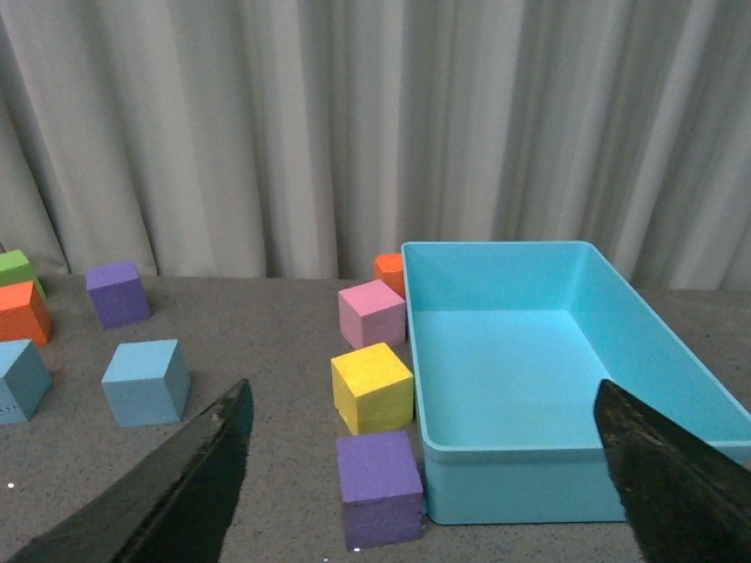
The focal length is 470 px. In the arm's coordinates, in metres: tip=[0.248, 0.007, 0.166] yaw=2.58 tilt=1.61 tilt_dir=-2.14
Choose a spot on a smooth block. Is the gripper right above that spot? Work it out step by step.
Smooth block: pixel (147, 378)
Going straight down, the gripper lands: below the image
Gap right in the image: about -0.227 m
Gap up in the image: about 0.263 m
Image right, in the arm's axes = (cos(yaw), sin(yaw)) = (cos(2.58), sin(2.58)) = (-0.846, 0.533)
Image up, in the arm's axes = (-sin(yaw), cos(yaw)) = (-0.533, -0.846)
Move = gap right * image right + gap up * image up = -0.227 * (-0.846, 0.533) + 0.263 * (-0.533, -0.846) = (0.052, -0.343) m
Target = tip + move = (0.248, 0.007) + (0.052, -0.343) = (0.300, -0.336) m
Distance to move = sqrt(0.052^2 + (-0.343)^2) = 0.347 m
Lined up (within 0.02 m)? 0.347 >= 0.02, so no
